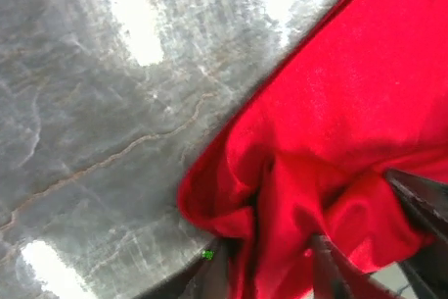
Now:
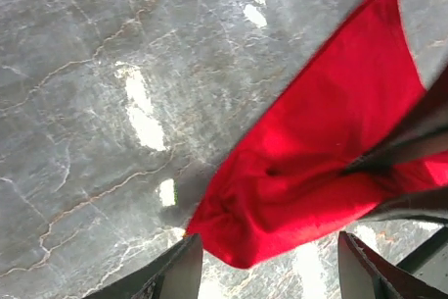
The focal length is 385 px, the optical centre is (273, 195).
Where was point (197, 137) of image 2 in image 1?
[234, 86]
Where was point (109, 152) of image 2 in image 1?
[103, 107]
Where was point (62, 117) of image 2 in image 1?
[22, 49]
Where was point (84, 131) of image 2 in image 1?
[63, 75]
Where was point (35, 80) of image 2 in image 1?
out of view
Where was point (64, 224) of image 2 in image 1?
[34, 210]
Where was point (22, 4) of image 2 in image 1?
out of view
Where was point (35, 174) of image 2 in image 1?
out of view
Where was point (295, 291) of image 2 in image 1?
hidden
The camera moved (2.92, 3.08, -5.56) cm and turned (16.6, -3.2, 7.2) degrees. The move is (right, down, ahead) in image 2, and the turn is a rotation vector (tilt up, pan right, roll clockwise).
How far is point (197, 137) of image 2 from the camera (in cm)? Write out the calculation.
In image 1: (234, 86)
Lens distortion: small
Without the rotation = (234, 86) rotated by (-16.6, 3.2, -7.2) degrees = (251, 204)
Parallax in y = 204 - 137 = 67 px
Pixels from centre = 204 - 195 = 9 px
Depth = (focal length · move down - pixels from centre · move ahead) / parallax = (385 · 3.08 - 9 · (-5.56)) / 67 = (1185.8 - (-50.04)) / 67 = 1235.84 / 67 = 18.4 cm
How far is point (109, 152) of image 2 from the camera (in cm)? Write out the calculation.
In image 1: (103, 107)
Lens distortion: small
Without the rotation = (103, 107) rotated by (-16.6, 3.2, -7.2) degrees = (128, 240)
Parallax in y = 240 - 152 = 88 px
Pixels from centre = 240 - 195 = 45 px
Depth = (focal length · move down - pixels from centre · move ahead) / parallax = (385 · 3.08 - 45 · (-5.56)) / 88 = (1185.8 - (-250.2)) / 88 = 1436 / 88 = 16.3 cm
